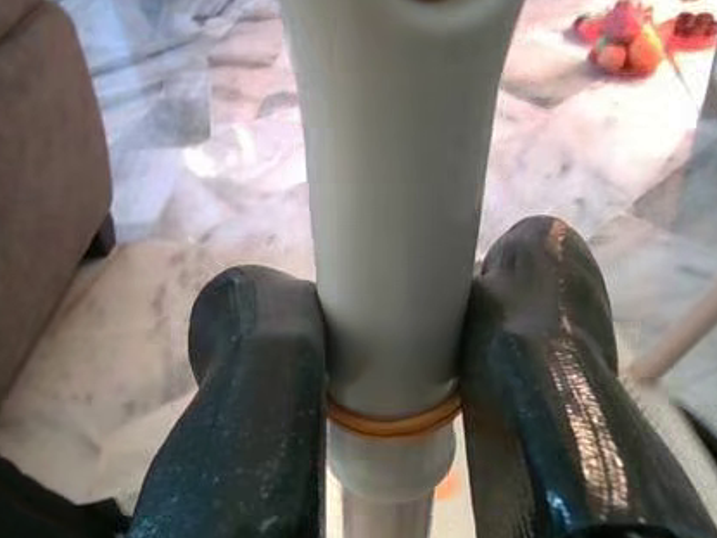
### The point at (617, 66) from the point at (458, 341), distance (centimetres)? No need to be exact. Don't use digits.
one hundred sixty centimetres

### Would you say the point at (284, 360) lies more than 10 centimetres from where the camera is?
nope

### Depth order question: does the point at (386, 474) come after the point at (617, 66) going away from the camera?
nope

